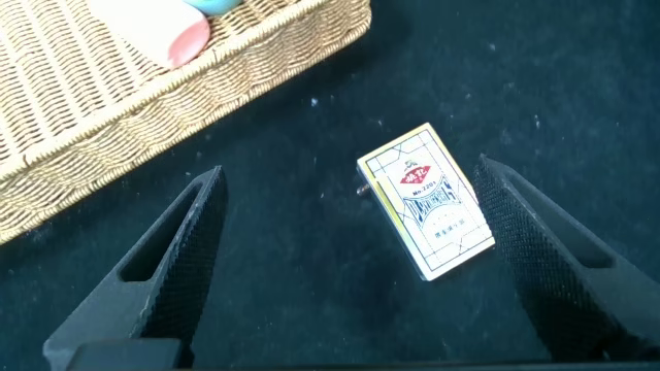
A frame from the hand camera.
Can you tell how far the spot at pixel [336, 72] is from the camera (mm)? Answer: From the viewpoint of this photo, the spot at pixel [336, 72] is 281 millimeters away.
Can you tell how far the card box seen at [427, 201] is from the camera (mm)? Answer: From the viewpoint of this photo, the card box seen at [427, 201] is 232 millimeters away.
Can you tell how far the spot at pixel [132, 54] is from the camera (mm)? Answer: From the viewpoint of this photo, the spot at pixel [132, 54] is 286 millimeters away.
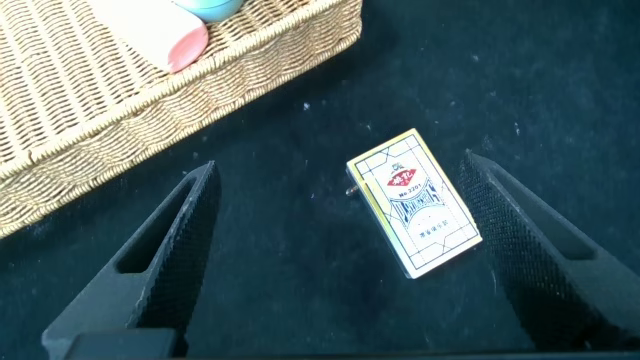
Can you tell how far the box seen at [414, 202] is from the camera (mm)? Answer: From the viewpoint of this photo, the box seen at [414, 202] is 237 millimeters away.
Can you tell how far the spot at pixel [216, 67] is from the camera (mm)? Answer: From the viewpoint of this photo, the spot at pixel [216, 67] is 219 millimeters away.
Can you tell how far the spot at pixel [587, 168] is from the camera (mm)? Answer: From the viewpoint of this photo, the spot at pixel [587, 168] is 257 millimeters away.
